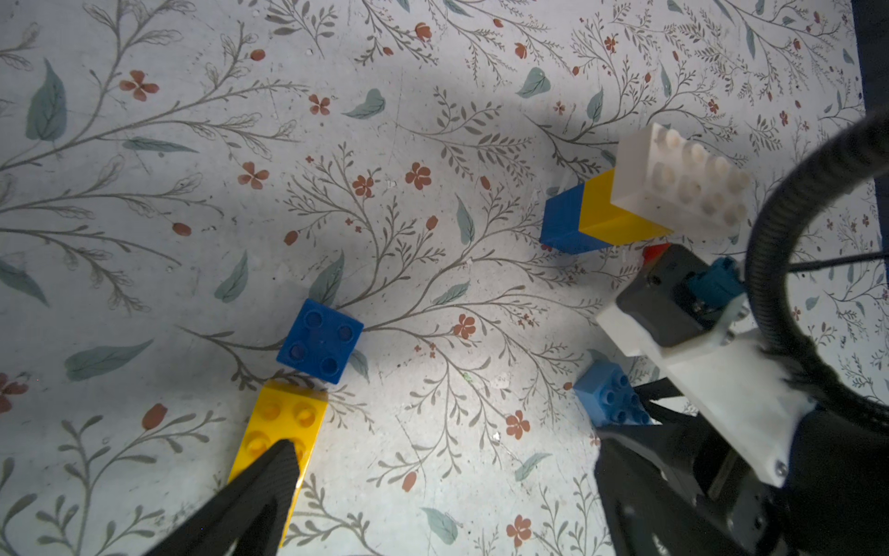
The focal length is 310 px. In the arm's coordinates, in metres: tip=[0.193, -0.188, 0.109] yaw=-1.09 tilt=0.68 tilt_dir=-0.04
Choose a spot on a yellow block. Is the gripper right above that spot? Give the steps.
Yellow block: at (612, 224)
Where the gripper would land: (384, 387)
Gap right in the picture ~ 0.119 m
Gap up in the picture ~ 0.087 m
Picture right, in the arm's axes = (cos(yaw), sin(yaw)) = (cos(-1.09), sin(-1.09)) = (0.462, -0.887)
Picture up, in the arm's axes = (-sin(yaw), cos(yaw)) = (0.887, 0.462)
Move = gap right * picture right + gap up * picture up = 0.119 * (0.462, -0.887) + 0.087 * (0.887, 0.462) = (0.132, -0.065) m
New position = tip + move = (0.193, -0.188) + (0.132, -0.065) = (0.325, -0.253) m
Distance to move = sqrt(0.132**2 + (-0.065)**2) = 0.147 m
Lined up (within 0.02 m)? 0.147 >= 0.02, so no
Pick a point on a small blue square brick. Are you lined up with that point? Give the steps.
Small blue square brick: at (322, 338)
Where the gripper would land: (384, 387)
Gap right in the picture ~ -0.034 m
Gap up in the picture ~ 0.029 m
Picture right, in the arm's axes = (cos(yaw), sin(yaw)) = (cos(-1.09), sin(-1.09)) = (0.462, -0.887)
Picture up, in the arm's axes = (-sin(yaw), cos(yaw)) = (0.887, 0.462)
Move = gap right * picture right + gap up * picture up = -0.034 * (0.462, -0.887) + 0.029 * (0.887, 0.462) = (0.010, 0.044) m
New position = tip + move = (0.193, -0.188) + (0.010, 0.044) = (0.203, -0.144) m
Distance to move = sqrt(0.010**2 + 0.044**2) = 0.045 m
Lined up (within 0.02 m)? 0.045 >= 0.02, so no
